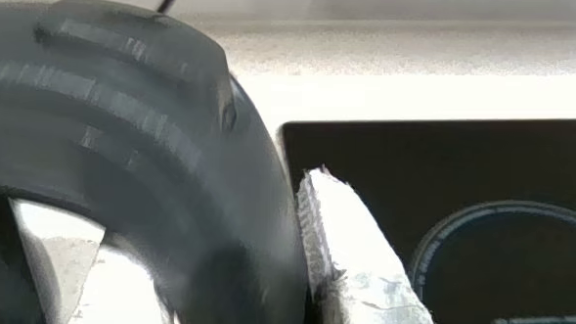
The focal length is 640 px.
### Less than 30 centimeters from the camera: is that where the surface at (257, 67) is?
No.

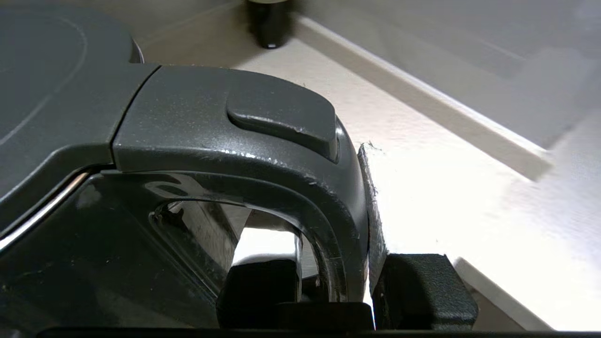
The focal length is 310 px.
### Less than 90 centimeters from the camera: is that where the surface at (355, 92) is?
Yes.

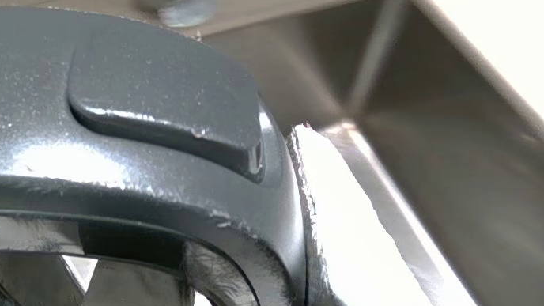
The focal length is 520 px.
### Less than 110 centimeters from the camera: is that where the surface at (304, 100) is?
Yes.

